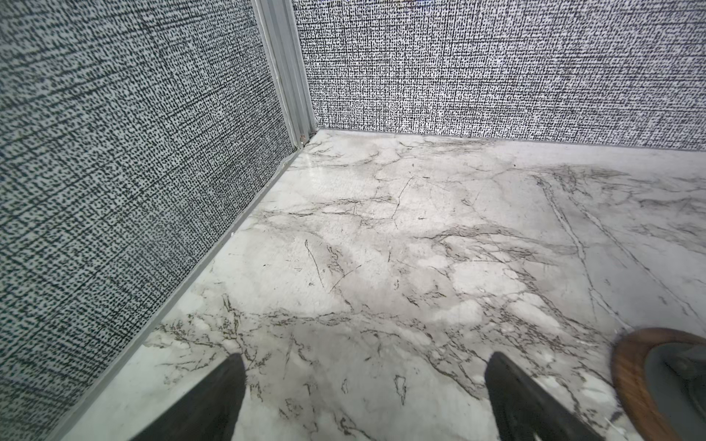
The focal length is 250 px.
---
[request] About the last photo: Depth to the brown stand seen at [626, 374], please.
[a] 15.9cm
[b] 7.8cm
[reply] a
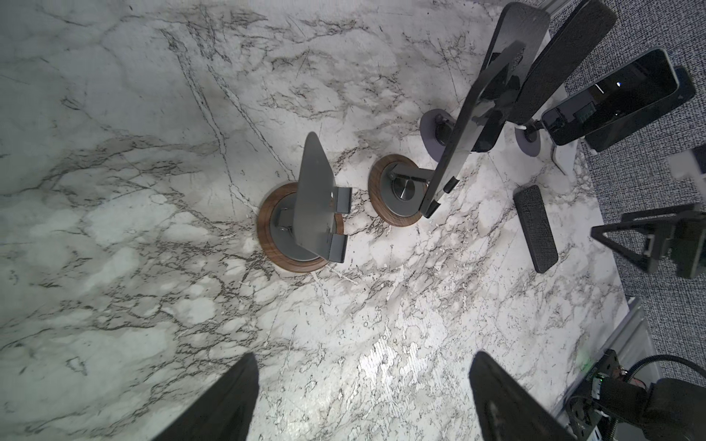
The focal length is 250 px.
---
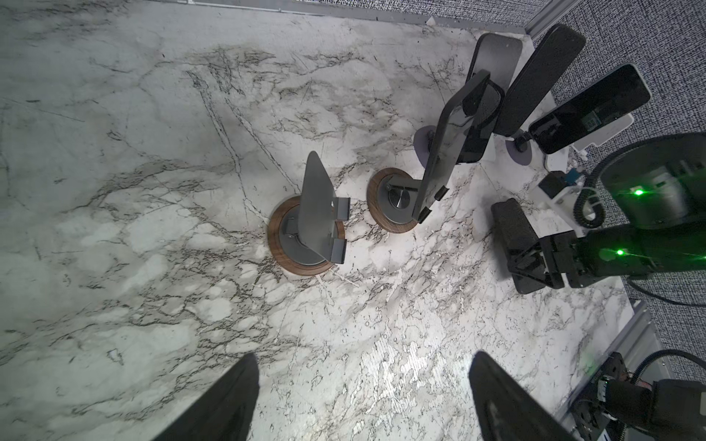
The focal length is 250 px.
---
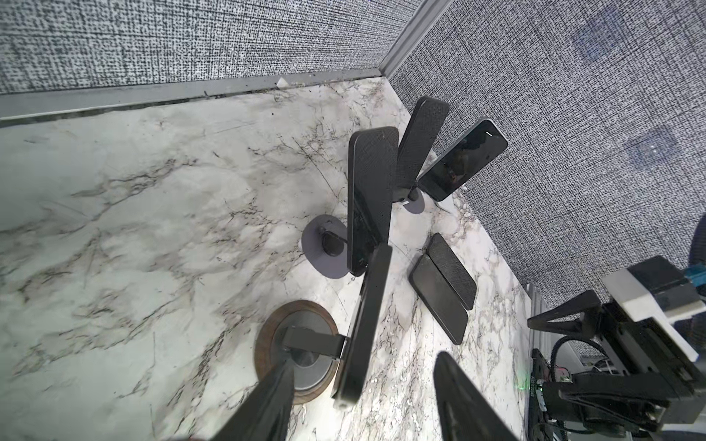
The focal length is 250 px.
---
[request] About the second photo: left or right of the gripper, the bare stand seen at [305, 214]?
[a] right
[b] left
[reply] b
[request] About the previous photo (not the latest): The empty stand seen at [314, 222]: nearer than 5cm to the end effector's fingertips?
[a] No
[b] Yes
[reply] a
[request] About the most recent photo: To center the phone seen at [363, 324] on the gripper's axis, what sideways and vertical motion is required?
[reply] 0.1cm to the right; 0.6cm up
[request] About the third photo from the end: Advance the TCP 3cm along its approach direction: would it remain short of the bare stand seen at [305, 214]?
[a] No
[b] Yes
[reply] b
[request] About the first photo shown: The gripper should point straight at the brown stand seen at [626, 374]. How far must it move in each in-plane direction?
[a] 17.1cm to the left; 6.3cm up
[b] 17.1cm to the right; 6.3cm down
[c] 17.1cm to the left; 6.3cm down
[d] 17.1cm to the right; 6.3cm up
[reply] b
